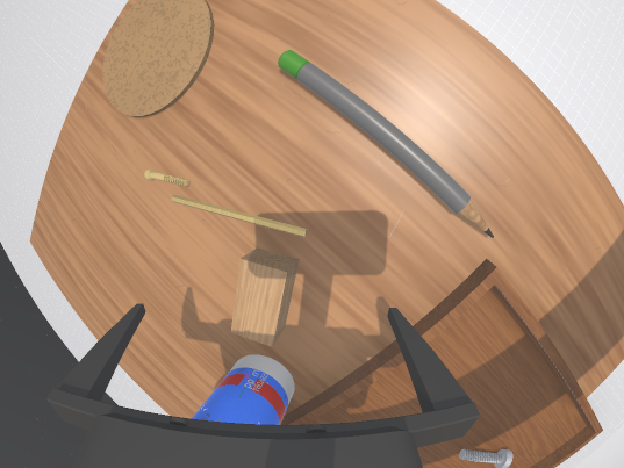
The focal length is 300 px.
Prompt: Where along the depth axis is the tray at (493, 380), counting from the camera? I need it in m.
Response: about 0.146 m

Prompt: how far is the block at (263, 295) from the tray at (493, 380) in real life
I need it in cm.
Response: about 14.5 cm

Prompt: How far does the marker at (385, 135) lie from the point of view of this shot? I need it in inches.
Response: about 5.0 in

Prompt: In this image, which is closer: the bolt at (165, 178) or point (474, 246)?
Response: point (474, 246)

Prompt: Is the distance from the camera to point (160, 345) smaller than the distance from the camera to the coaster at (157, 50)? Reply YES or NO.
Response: NO

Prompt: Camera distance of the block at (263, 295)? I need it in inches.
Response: about 5.6 in

